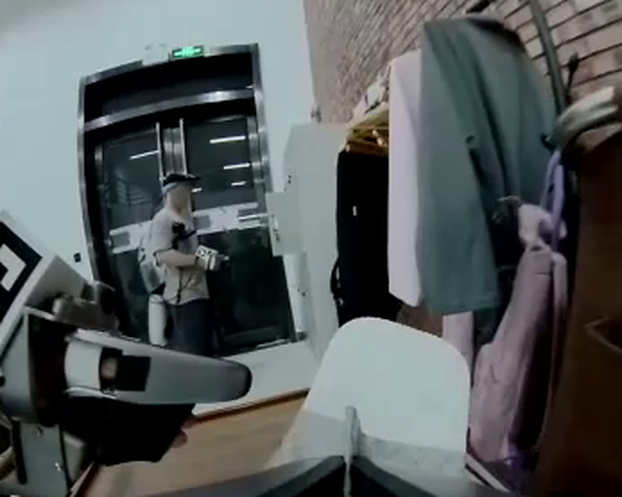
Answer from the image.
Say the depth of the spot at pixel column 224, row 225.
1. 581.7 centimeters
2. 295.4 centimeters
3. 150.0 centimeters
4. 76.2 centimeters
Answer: 2
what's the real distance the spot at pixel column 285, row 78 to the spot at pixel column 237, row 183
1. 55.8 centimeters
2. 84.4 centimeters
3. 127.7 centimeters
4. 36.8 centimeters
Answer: 3
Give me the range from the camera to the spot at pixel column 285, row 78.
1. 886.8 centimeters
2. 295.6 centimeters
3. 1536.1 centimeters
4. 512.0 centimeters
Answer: 2
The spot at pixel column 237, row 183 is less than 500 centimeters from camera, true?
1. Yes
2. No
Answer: 1
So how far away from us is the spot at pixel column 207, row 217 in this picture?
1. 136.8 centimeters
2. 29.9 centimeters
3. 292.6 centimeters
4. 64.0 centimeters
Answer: 3
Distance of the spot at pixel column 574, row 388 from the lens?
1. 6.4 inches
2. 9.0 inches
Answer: 1
